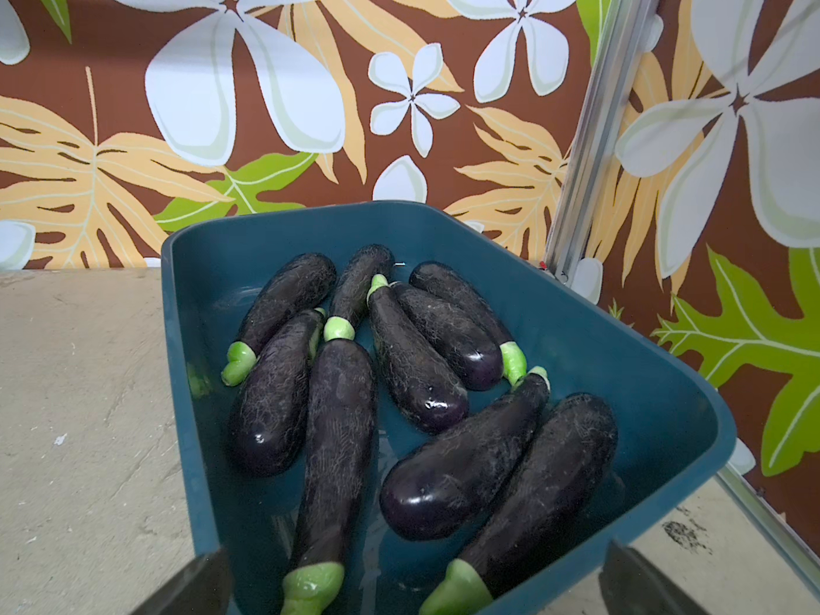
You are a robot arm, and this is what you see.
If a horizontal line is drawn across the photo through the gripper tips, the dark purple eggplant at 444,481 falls above it.
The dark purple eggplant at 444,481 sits 0.100 meters from the gripper's fingertips.
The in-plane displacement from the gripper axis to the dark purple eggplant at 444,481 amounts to 0.014 meters to the right and 0.052 meters down.
